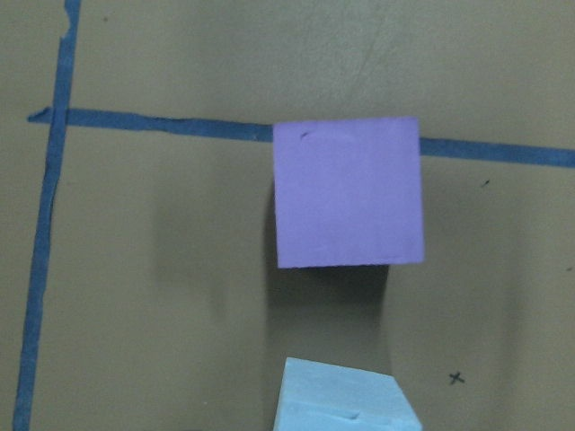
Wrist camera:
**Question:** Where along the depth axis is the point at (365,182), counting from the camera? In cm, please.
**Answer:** around 16.9 cm

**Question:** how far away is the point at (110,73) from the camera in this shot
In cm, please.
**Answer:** around 23.3 cm

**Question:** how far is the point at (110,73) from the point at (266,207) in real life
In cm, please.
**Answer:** around 11.6 cm

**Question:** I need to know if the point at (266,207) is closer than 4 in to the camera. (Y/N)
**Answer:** N

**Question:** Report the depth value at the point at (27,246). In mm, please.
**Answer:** around 230 mm

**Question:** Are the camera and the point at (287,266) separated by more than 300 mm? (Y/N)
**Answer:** N

